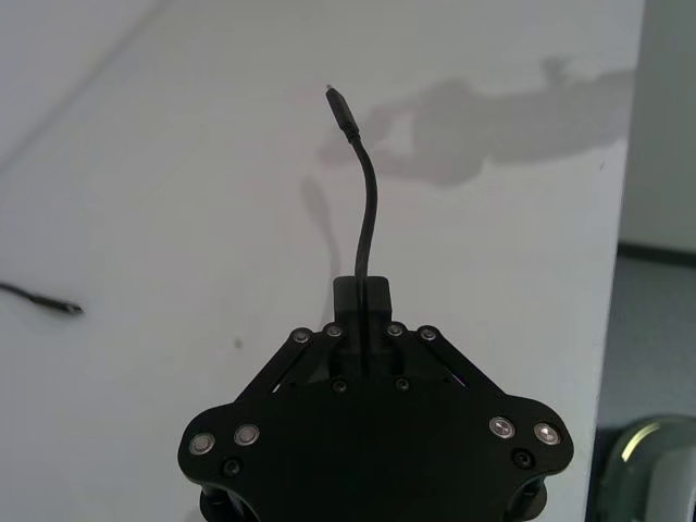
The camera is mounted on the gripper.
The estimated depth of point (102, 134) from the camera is 40 cm.
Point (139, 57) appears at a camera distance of 47 cm.
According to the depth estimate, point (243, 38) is 45 cm from the camera.
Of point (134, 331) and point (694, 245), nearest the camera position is point (134, 331).
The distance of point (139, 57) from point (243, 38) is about 12 cm.
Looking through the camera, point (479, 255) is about 24 cm away.
